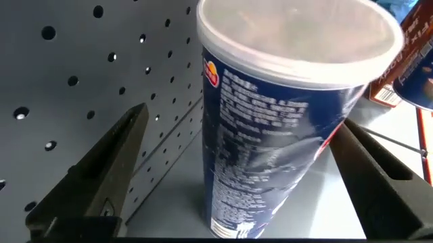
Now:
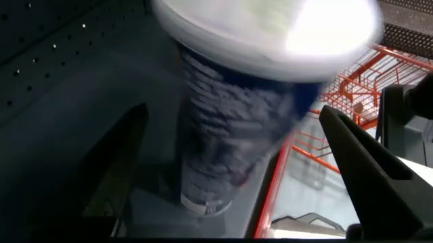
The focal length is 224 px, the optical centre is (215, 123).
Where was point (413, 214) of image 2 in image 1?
on the gripper
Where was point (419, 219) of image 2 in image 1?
on the gripper
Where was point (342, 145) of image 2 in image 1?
on the gripper
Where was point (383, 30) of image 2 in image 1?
out of view
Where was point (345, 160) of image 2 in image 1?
on the gripper
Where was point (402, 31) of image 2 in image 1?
out of view
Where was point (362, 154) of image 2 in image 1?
on the gripper
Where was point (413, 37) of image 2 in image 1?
out of view
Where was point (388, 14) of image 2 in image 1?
out of view
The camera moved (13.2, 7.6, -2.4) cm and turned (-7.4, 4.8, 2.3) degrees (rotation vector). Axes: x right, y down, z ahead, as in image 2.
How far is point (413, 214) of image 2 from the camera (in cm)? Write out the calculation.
Match in image 1: it moves with the camera, so can't triangulate
Estimated depth: about 6.6 cm
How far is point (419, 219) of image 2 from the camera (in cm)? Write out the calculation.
Match in image 1: it moves with the camera, so can't triangulate
Estimated depth: about 6.4 cm
